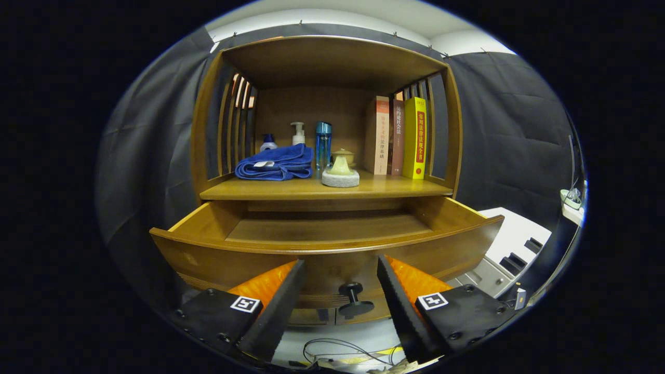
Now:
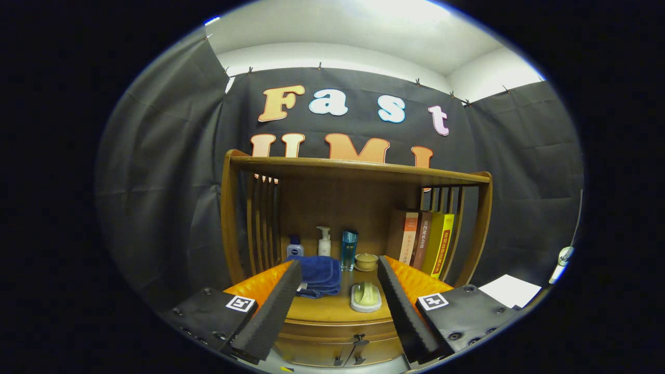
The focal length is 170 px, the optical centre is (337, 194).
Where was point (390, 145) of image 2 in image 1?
hidden
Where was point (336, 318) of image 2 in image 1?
[302, 191]
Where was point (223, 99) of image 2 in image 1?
[208, 57]
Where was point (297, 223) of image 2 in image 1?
[272, 124]
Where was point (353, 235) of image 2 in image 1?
[327, 126]
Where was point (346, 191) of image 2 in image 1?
[319, 93]
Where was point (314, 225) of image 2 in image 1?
[288, 122]
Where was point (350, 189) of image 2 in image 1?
[323, 91]
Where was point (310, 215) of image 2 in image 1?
[284, 115]
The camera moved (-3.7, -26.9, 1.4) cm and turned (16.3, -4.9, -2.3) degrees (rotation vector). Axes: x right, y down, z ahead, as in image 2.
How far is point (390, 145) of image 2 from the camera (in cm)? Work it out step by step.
In image 1: hidden, so can't triangulate
Estimated depth ≈ 92.8 cm
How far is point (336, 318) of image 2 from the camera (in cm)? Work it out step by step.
In image 1: (302, 191)
Lens distortion: too large to triangulate
Estimated depth ≈ 30.4 cm
